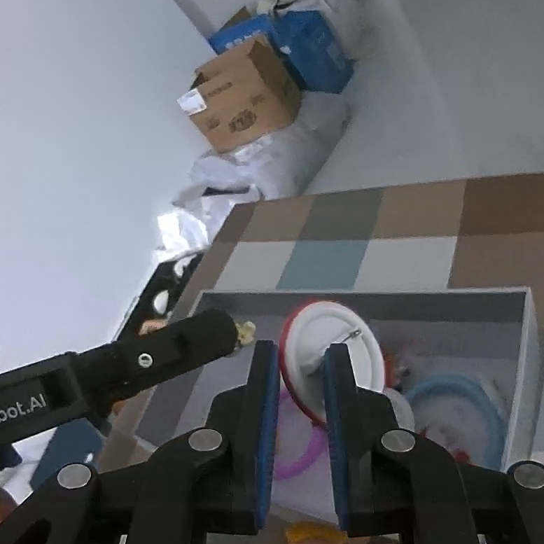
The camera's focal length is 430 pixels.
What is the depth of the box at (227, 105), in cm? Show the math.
Real size ≈ 29.8 cm
Edge pixels: (195, 126), (285, 69)
Size in the image = √((285 - 195)² + (126 - 69)²) = 107 px
Depth = focal length × real size / size in the image = 430 × 29.8 / 107 = 119.8 cm
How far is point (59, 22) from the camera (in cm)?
88.9
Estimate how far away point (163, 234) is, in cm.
114.5
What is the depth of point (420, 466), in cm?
7.0
